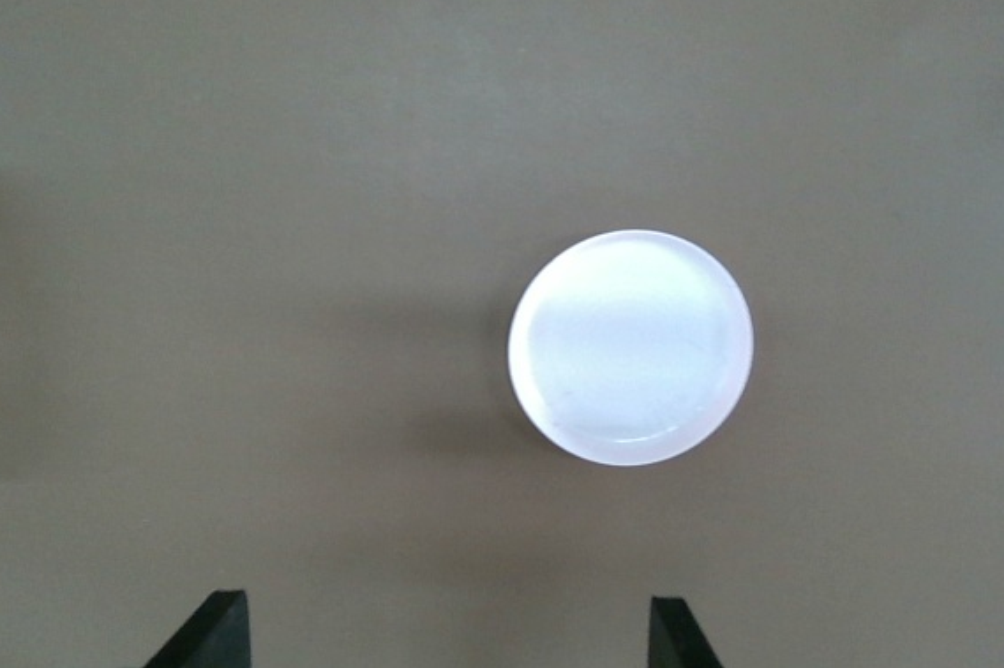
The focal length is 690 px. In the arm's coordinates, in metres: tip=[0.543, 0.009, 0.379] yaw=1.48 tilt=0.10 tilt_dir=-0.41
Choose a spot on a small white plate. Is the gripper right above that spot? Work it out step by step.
Small white plate: at (630, 342)
Spot straight below the gripper: (497, 336)
Error right in the image ≈ 0.104 m
Error up in the image ≈ -0.006 m
Image right, in the arm's axes = (cos(yaw), sin(yaw)) = (cos(1.48), sin(1.48)) = (0.091, 0.996)
Image up, in the arm's axes = (-sin(yaw), cos(yaw)) = (-0.996, 0.091)
Move = error right × image right + error up × image up = 0.104 × (0.091, 0.996) + (-0.006) × (-0.996, 0.091) = (0.015, 0.103) m
Goal = tip + move = (0.543, 0.009) + (0.015, 0.103) = (0.558, 0.112) m
Length of the move = √(0.015² + 0.103²) = 0.104 m
Lined up (within 0.02 m)? 0.104 ≥ 0.02, so no
